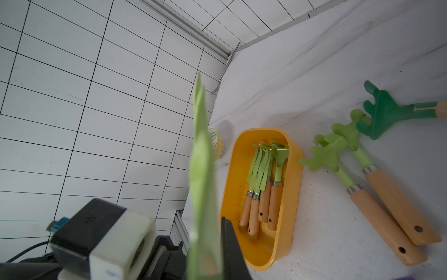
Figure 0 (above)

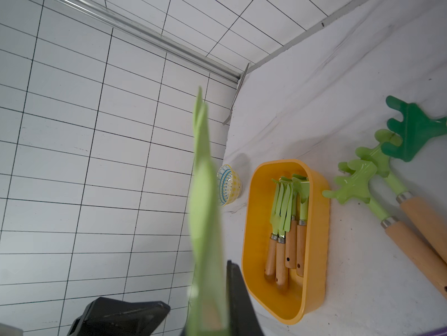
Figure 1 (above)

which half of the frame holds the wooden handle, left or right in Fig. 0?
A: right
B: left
A: right

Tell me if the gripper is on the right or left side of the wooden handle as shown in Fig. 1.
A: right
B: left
B: left

